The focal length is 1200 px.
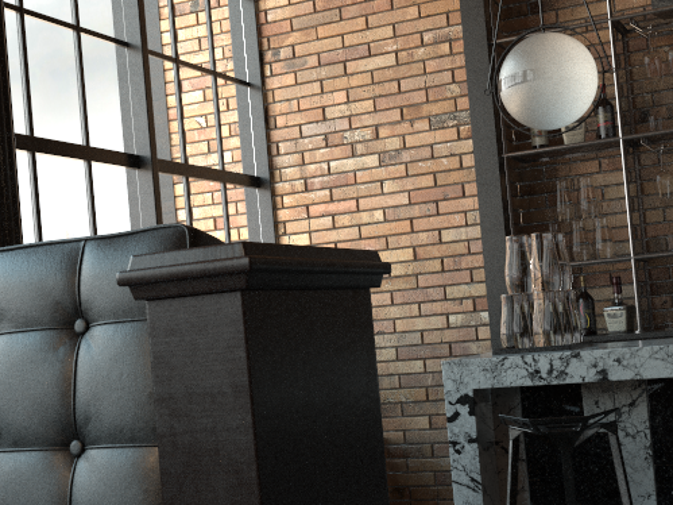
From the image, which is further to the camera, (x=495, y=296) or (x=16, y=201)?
(x=495, y=296)

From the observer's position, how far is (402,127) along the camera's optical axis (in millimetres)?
6247

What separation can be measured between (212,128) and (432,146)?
3.69 ft

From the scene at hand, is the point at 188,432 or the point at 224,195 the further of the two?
the point at 224,195

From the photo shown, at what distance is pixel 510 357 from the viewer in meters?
4.01

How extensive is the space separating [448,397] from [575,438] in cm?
45

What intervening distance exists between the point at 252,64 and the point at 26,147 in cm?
216

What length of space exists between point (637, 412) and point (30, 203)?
2383 mm

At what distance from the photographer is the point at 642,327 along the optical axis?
19.0 ft

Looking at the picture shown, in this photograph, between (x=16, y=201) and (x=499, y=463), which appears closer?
(x=16, y=201)

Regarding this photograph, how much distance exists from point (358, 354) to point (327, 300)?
0.42ft

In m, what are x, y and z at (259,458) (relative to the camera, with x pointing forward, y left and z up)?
(1.45, 0.09, -0.25)

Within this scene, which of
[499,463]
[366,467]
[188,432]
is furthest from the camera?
[499,463]

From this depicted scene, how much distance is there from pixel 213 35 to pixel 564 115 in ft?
8.33

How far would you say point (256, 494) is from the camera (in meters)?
1.44

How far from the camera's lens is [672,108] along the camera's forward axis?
6.13 metres

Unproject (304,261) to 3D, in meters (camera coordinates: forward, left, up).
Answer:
(1.56, 0.04, -0.01)

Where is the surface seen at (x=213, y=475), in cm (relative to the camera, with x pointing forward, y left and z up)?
(146, 15, -28)

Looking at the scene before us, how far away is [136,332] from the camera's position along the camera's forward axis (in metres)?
1.63

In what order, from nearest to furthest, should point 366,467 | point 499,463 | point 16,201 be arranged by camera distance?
1. point 366,467
2. point 16,201
3. point 499,463

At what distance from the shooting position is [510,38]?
6.07m

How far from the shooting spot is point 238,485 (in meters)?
1.45

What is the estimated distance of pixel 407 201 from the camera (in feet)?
20.4
